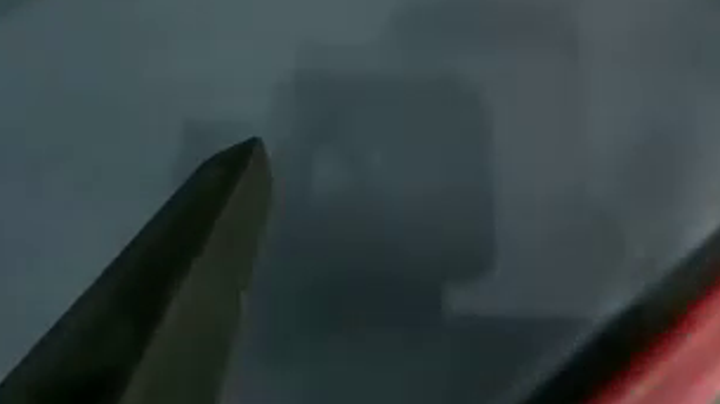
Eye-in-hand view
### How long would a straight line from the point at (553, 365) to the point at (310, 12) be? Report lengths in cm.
Around 9.4 cm, point to point.

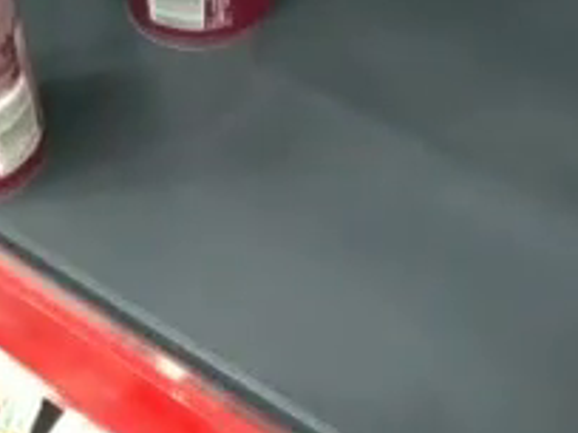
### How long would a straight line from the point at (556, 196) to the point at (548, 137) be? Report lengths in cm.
Around 3.3 cm, point to point.

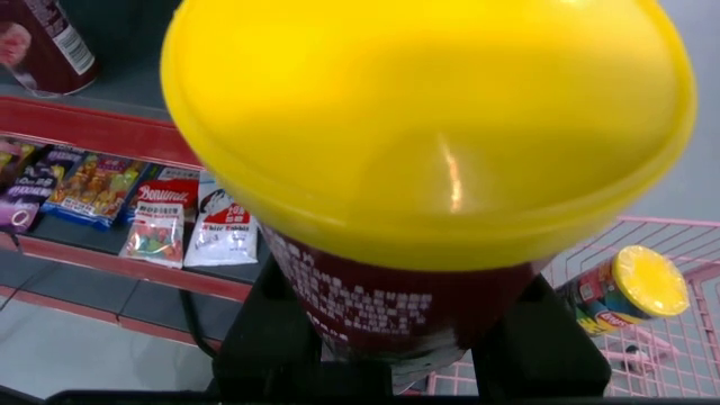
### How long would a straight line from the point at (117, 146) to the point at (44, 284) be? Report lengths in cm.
Around 110.3 cm, point to point.

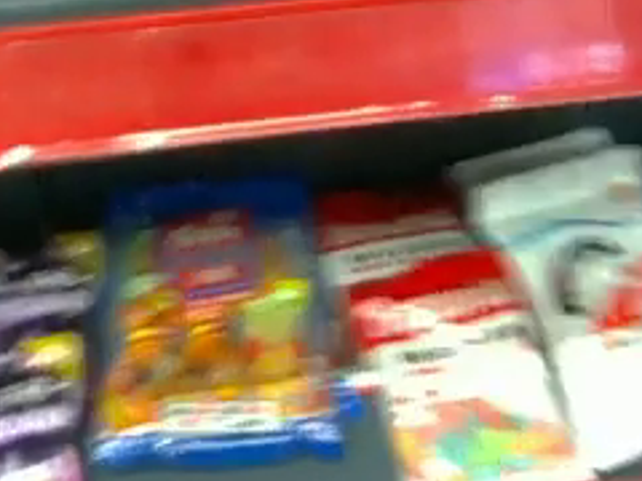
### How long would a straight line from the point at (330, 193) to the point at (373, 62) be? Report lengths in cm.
Around 49.1 cm, point to point.

